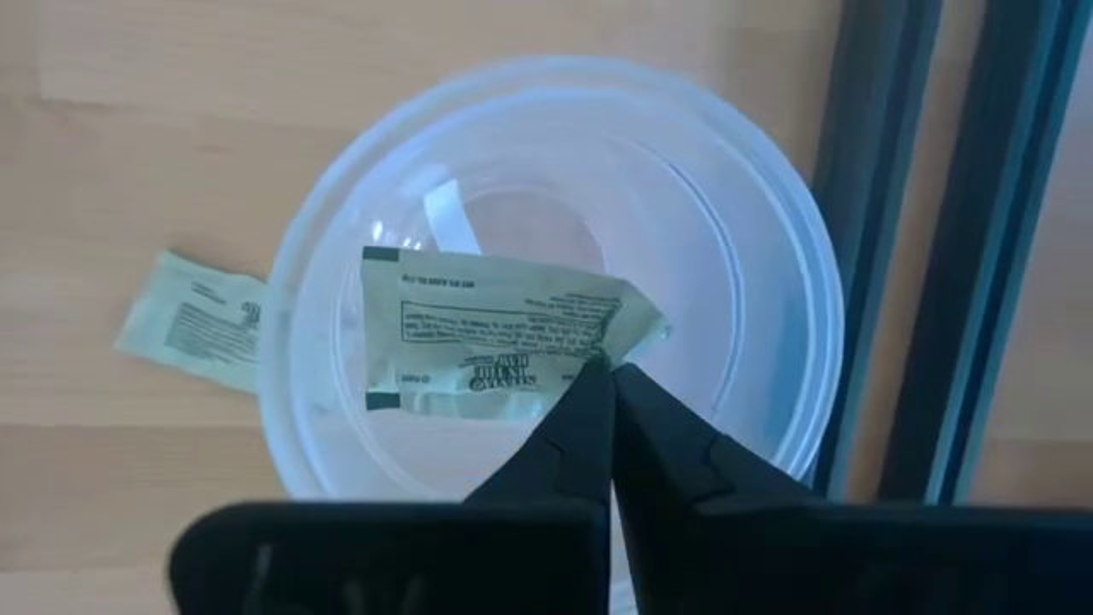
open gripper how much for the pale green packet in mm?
Something like 31 mm.
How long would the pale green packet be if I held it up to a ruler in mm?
Probably 50 mm.
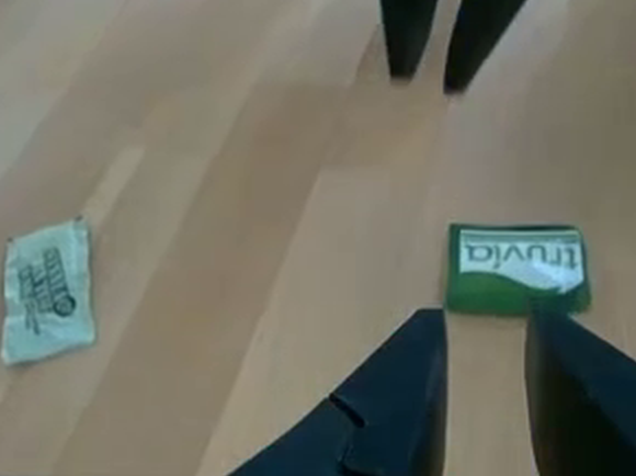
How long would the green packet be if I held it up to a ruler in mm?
Probably 53 mm.
